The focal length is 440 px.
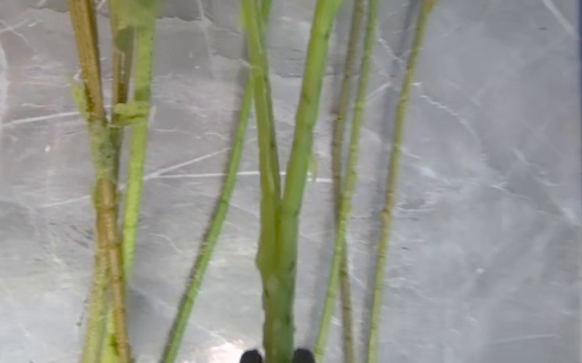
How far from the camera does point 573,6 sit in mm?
313

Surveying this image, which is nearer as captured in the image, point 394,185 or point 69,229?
point 69,229

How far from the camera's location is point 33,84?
0.647 ft

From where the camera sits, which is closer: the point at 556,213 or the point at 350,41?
the point at 350,41

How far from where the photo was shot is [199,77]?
0.224 metres

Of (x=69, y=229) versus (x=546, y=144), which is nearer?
(x=69, y=229)

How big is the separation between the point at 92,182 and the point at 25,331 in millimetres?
70

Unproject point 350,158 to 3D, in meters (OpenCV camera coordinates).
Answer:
(0.034, -0.014, 0.260)

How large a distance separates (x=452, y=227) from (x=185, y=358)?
179 mm

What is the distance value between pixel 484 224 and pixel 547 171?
6.4 centimetres

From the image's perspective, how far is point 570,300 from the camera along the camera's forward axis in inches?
13.42

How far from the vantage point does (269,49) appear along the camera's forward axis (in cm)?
23.5

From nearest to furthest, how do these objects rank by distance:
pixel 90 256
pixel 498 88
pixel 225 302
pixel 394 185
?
pixel 90 256, pixel 225 302, pixel 394 185, pixel 498 88

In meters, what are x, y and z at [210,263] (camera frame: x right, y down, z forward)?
(-0.043, 0.039, 0.238)

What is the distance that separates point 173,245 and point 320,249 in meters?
0.084

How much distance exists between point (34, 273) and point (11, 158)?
0.169ft

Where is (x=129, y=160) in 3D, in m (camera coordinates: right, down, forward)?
(-0.081, -0.011, 0.215)

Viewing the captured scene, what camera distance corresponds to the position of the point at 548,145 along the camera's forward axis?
1.041 ft

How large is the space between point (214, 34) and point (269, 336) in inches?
6.79

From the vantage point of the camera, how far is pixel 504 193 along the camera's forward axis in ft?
1.007

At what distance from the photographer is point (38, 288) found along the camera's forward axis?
0.690 feet

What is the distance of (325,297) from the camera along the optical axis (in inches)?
10.49

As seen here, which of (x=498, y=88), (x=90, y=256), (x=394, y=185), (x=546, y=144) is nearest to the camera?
(x=90, y=256)
